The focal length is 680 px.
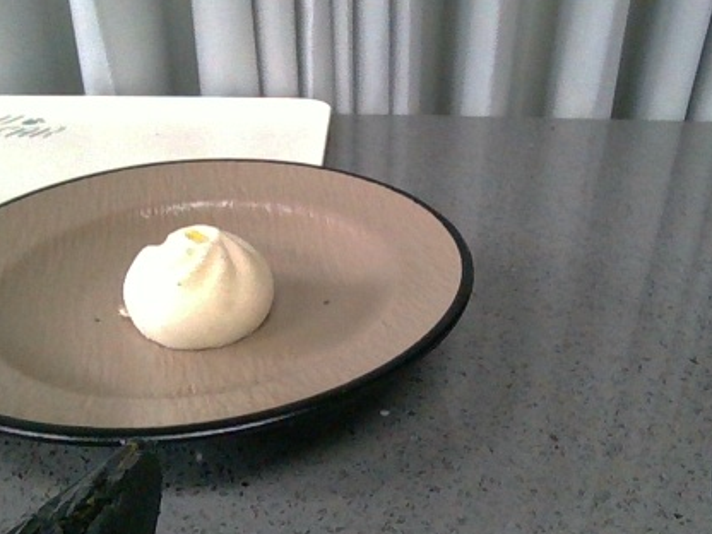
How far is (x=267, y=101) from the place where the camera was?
0.66 metres

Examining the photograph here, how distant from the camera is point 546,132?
62.9 centimetres

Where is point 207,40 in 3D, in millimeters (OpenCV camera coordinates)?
(-139, -213, 655)

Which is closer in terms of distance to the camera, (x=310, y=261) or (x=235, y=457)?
(x=235, y=457)

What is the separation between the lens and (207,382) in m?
0.25

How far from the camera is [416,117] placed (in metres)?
0.67

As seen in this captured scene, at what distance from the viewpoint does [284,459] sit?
0.799 ft

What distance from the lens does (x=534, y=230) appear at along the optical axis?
432 millimetres

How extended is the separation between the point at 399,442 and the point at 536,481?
0.168 feet

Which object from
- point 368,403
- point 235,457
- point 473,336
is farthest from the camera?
point 473,336

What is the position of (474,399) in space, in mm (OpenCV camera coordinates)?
(49, 54, 275)

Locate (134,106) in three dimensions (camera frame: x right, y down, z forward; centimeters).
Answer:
(-21.2, -15.2, 66.4)

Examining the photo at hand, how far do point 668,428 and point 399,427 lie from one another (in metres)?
0.10

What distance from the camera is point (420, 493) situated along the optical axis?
0.748 feet

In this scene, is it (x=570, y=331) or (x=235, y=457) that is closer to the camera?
(x=235, y=457)

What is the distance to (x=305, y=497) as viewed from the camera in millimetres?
226

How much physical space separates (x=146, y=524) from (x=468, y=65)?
633 mm

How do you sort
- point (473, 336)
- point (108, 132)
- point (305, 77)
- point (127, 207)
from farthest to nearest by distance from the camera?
point (305, 77) → point (108, 132) → point (127, 207) → point (473, 336)

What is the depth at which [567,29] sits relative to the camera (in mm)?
653

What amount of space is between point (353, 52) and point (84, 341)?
45.9 centimetres

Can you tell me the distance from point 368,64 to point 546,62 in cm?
17.9

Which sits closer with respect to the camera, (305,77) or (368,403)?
(368,403)

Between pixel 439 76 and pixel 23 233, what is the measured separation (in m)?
0.47
